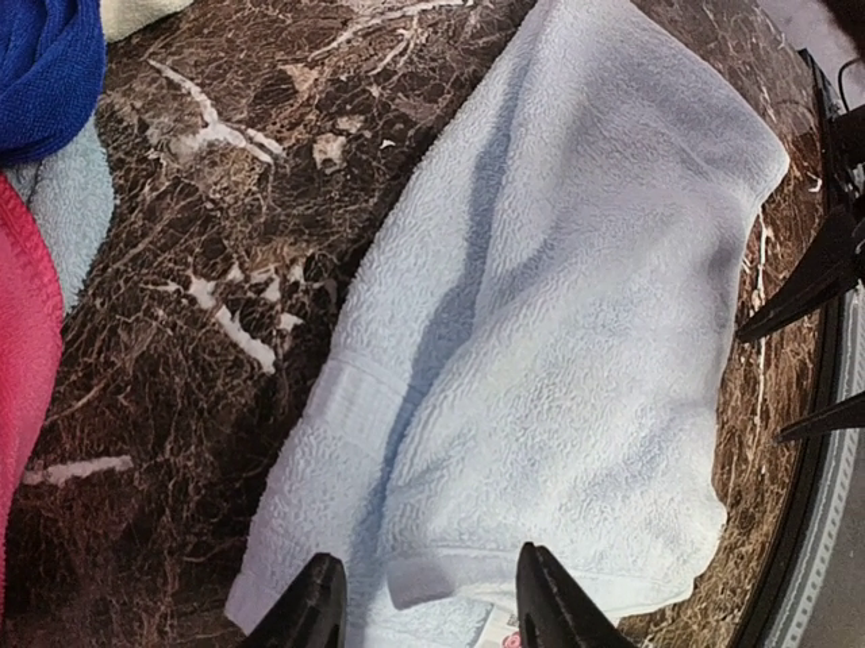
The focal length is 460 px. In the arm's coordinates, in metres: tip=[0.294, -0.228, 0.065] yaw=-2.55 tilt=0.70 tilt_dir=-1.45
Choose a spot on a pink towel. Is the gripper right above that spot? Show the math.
Pink towel: at (31, 303)
Going straight down, the gripper lands at: (395, 541)
Gap right in the picture ≈ -0.100 m
Gap up in the picture ≈ 0.060 m
Picture right, in the arm's axes = (cos(yaw), sin(yaw)) = (cos(-2.55), sin(-2.55)) = (-0.830, -0.558)
Picture up, in the arm's axes = (-sin(yaw), cos(yaw)) = (0.558, -0.830)
Move = gap right × picture right + gap up × picture up = -0.100 × (-0.830, -0.558) + 0.060 × (0.558, -0.830) = (0.116, 0.006) m
New position = tip + move = (0.294, -0.228) + (0.116, 0.006) = (0.410, -0.222) m
Length of the move = √(0.116² + 0.006²) = 0.116 m
Lined up (within 0.02 m)? 0.116 ≥ 0.02, so no
